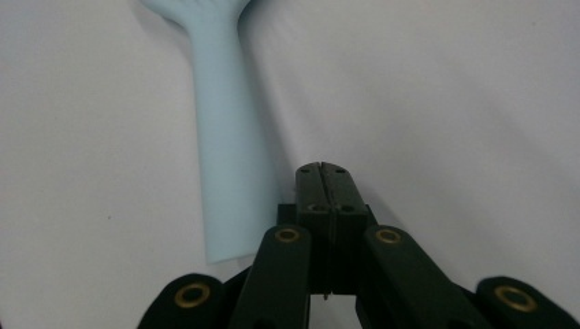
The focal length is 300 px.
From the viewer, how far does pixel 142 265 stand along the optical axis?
12.2 centimetres

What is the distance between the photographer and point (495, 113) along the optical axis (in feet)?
0.42

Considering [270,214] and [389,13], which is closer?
[270,214]

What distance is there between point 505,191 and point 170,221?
0.454 feet

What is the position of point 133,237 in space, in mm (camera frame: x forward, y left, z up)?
(124, 65, -30)

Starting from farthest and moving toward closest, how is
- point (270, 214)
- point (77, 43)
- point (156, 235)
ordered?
point (77, 43) > point (156, 235) > point (270, 214)

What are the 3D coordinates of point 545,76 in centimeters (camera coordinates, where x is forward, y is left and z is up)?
(13.1, -11.4, 4.0)

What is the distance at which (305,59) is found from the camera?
13.9cm

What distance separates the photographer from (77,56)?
14.5 centimetres

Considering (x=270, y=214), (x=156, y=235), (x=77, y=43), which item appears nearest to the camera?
(x=270, y=214)

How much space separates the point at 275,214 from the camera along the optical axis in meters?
0.10

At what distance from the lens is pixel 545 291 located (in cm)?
10.9

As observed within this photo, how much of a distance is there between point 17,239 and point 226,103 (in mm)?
108

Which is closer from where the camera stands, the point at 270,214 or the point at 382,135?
the point at 270,214

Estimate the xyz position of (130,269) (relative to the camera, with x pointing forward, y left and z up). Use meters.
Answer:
(0.122, 0.065, -0.043)

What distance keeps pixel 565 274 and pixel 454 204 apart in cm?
4.5

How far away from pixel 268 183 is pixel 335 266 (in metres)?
0.05

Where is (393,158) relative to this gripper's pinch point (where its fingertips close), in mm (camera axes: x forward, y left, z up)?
(13, -35, 11)

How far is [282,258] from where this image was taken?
6.3 cm

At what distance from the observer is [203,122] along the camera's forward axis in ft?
0.41

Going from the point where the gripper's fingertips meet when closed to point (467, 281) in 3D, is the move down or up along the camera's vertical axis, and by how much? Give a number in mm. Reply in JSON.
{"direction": "down", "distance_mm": 36}

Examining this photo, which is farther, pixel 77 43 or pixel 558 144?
pixel 77 43

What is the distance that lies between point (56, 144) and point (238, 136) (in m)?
0.09

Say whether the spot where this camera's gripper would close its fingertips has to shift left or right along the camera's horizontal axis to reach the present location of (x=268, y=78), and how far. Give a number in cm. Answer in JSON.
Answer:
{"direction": "left", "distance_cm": 1.8}

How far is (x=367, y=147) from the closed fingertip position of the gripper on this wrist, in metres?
0.03

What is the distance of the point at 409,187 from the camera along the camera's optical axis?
4.80 inches

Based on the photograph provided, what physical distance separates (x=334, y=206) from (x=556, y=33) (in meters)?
0.14
